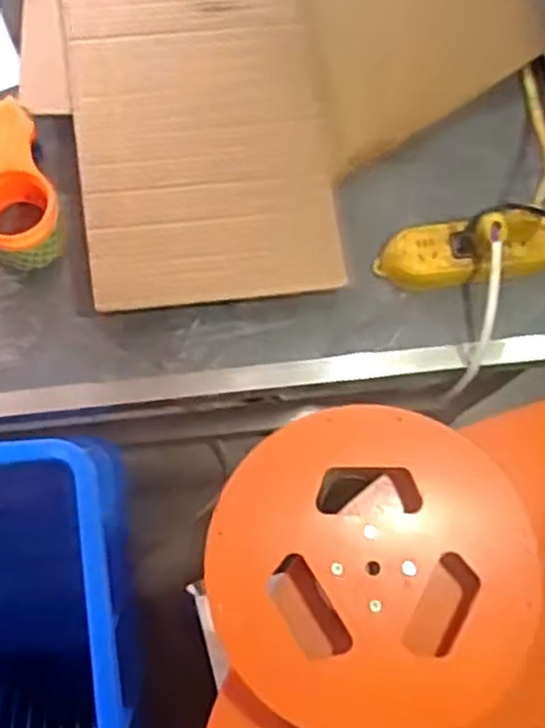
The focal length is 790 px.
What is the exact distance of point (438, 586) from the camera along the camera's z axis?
0.67m

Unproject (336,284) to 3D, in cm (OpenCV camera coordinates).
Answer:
(6.1, -7.7, 80.0)

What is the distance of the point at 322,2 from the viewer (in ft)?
2.89

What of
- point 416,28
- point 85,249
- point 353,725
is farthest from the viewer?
point 416,28

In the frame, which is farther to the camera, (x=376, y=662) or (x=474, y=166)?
(x=474, y=166)

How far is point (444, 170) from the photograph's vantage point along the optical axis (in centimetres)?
87.0

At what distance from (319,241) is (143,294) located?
0.18 metres

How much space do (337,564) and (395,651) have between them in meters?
0.08

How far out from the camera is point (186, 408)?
1157mm

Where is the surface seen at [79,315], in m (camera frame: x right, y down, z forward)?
(-0.195, -0.047, 0.788)

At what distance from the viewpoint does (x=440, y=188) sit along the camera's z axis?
2.861ft

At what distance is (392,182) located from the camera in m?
0.86

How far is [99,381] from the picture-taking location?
78.1 cm

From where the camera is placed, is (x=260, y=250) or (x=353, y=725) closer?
(x=353, y=725)

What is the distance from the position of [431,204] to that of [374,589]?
42.3 cm

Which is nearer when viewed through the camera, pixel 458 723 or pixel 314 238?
pixel 458 723

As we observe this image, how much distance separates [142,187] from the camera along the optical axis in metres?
0.80

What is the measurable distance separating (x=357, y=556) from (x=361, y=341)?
0.777 feet

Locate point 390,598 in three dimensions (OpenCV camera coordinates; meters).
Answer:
(0.096, 0.194, 0.652)

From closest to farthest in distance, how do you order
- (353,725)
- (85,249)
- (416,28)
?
(353,725), (85,249), (416,28)

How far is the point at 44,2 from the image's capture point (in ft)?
2.79

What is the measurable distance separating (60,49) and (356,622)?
640 millimetres

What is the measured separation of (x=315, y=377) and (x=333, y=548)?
0.650 feet
